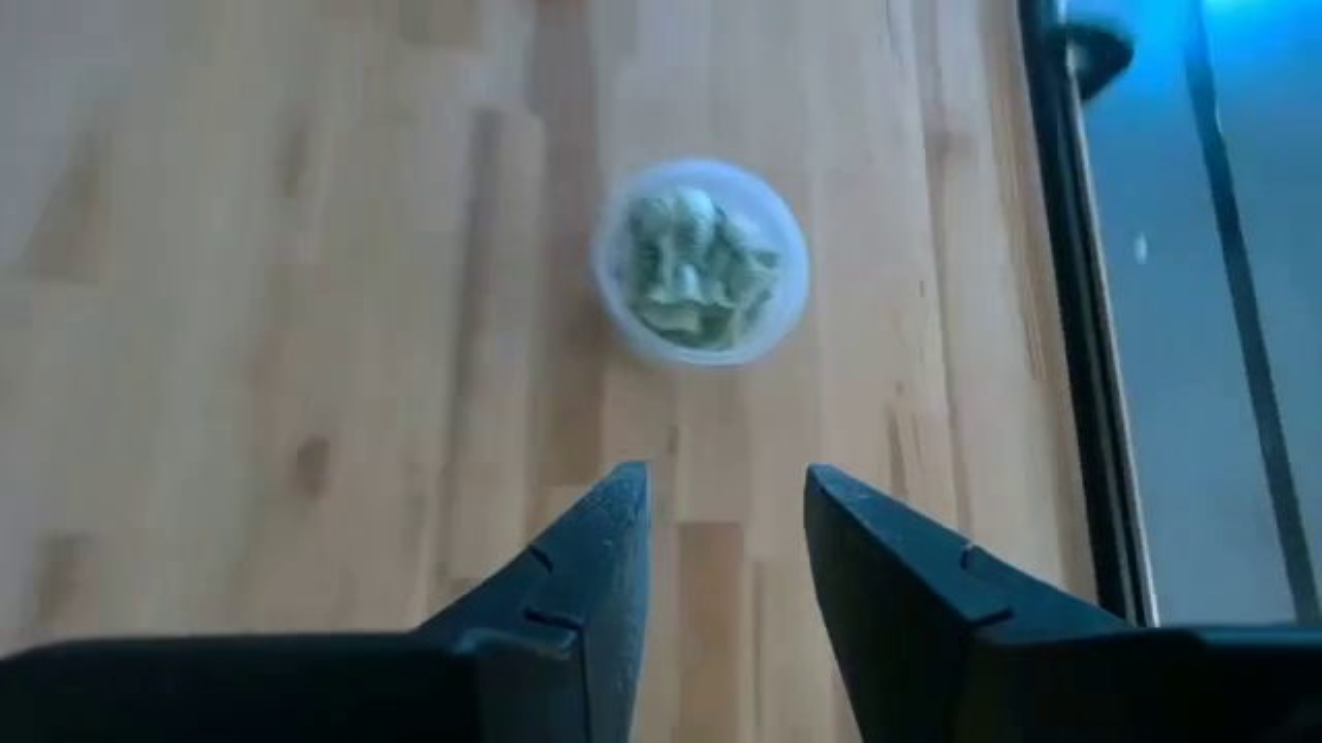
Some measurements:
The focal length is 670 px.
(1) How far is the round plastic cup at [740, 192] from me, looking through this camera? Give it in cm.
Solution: 34.2 cm
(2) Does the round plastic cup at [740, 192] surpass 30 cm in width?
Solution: No
